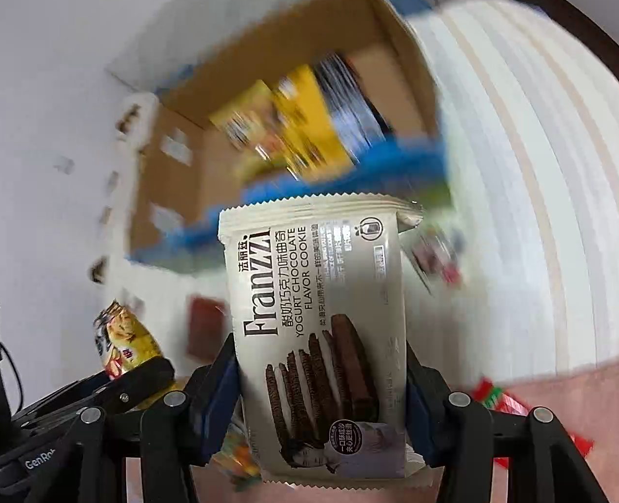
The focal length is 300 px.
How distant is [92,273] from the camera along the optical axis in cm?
100.6

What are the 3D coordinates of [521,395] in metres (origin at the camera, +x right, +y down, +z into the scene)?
(0.173, 0.118, 0.180)

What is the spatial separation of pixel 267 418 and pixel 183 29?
5.704 feet

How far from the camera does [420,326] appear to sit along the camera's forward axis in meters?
0.247

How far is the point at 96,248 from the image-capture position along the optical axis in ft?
3.485

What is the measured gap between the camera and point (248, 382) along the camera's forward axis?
0.095 meters

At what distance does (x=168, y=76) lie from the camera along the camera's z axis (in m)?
1.376

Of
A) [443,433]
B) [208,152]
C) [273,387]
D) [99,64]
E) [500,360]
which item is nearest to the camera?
[443,433]

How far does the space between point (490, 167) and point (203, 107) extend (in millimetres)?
431

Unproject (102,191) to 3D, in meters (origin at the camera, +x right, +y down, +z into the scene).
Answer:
(-0.991, -0.291, 1.163)

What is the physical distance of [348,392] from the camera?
86 millimetres

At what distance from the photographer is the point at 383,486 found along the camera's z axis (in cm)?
8.2

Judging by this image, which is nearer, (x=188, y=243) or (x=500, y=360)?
(x=500, y=360)

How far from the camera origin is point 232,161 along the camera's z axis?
416 mm

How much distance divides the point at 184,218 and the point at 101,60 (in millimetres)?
1660

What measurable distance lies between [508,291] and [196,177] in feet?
1.480

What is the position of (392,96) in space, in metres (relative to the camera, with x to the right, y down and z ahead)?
(0.096, -0.182, 0.310)

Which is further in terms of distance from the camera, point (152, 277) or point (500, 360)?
point (152, 277)

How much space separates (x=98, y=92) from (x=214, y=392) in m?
1.880

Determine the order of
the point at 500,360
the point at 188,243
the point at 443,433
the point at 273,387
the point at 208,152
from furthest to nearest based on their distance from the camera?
the point at 208,152 → the point at 188,243 → the point at 500,360 → the point at 273,387 → the point at 443,433

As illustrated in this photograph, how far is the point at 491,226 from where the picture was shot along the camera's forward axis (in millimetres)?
227

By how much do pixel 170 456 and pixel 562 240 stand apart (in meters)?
0.285
